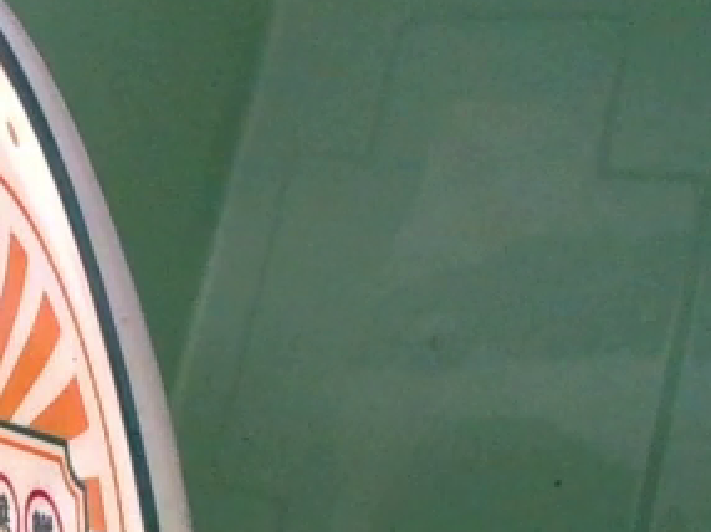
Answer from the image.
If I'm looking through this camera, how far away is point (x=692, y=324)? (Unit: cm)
31.7 cm
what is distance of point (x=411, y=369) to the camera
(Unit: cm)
34.7 cm
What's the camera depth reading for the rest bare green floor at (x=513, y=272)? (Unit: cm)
34.3 cm
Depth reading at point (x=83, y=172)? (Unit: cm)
8.8 cm
